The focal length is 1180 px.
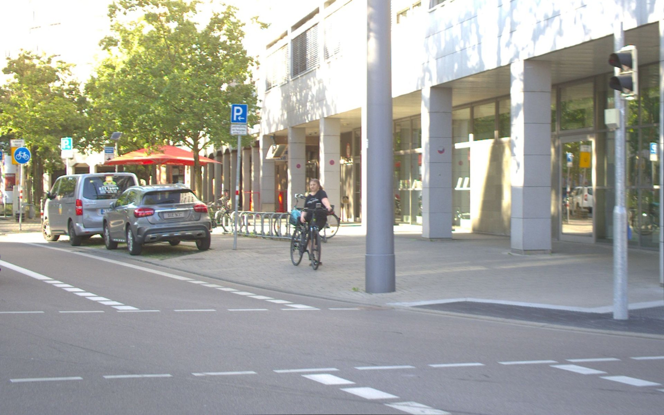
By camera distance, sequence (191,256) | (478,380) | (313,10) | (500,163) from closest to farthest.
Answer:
1. (478,380)
2. (191,256)
3. (500,163)
4. (313,10)

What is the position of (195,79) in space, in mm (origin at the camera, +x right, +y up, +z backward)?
(-4767, 4360, -41951)

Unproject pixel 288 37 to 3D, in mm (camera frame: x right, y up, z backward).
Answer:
(-1708, 6804, -48958)

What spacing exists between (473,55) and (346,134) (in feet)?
48.1

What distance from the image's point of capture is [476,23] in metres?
25.4

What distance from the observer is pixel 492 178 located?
31.9 meters

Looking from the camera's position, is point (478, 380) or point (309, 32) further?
point (309, 32)

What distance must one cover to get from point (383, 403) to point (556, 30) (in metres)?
15.2

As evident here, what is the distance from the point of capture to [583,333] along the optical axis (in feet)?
36.9

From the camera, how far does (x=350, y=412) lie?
6848 mm

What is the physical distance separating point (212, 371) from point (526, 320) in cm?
492

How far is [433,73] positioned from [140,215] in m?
7.89

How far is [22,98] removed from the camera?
178ft

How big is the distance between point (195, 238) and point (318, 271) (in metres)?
8.26

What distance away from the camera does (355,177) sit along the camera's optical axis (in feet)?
163

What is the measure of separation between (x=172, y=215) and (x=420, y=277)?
32.7ft

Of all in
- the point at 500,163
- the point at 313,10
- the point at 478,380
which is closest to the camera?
the point at 478,380

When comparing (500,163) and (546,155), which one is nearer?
(546,155)

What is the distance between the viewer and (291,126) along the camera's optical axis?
175 ft

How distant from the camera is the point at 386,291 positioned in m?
15.6

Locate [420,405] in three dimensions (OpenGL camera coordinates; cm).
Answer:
(55, -122, -719)

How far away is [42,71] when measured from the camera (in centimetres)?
6242

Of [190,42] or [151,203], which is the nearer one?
[151,203]
